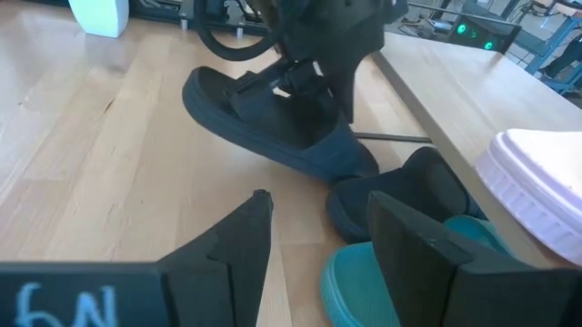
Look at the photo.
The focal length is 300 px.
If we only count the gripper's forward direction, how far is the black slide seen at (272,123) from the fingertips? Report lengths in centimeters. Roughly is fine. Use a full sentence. To be level with the black slide seen at (272,123), the gripper must still advance 14 cm.
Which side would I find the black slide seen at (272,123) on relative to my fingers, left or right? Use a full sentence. To center on the black slide seen at (272,123), the arm must translate left.
